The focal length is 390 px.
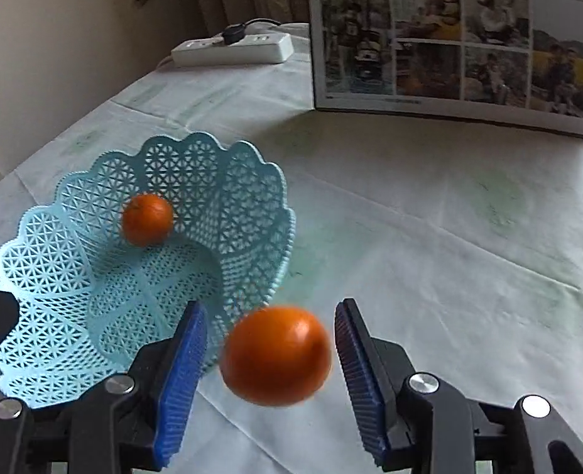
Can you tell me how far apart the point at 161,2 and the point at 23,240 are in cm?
76.3

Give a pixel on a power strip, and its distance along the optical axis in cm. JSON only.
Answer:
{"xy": [234, 49], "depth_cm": 48.7}

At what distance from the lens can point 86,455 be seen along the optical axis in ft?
0.171

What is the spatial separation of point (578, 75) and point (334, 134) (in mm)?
248

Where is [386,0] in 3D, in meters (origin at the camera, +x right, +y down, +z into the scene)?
(0.090, -0.212, 0.295)

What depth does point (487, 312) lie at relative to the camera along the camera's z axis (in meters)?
0.202

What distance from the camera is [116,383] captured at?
0.073 metres

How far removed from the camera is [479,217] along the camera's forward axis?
0.249m

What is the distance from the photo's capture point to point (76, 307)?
24.8cm

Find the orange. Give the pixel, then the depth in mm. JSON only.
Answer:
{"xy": [276, 355], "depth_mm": 101}

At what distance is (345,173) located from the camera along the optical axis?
304mm

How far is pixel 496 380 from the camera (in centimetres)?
17.4

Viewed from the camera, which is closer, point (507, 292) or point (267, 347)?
point (267, 347)

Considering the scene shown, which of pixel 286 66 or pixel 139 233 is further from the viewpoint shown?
pixel 286 66

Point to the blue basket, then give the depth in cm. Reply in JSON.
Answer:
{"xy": [262, 200], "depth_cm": 23.9}

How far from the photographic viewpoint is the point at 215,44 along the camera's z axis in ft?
1.662

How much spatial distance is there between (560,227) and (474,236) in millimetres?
71

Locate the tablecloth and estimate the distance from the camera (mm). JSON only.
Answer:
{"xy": [463, 237], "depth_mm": 240}

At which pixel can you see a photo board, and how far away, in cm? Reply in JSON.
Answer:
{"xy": [460, 49], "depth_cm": 29.5}

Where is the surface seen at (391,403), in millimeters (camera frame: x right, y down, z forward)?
(21, 35, 74)

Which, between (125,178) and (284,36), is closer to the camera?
(125,178)

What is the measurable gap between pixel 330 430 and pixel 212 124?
1.055 ft
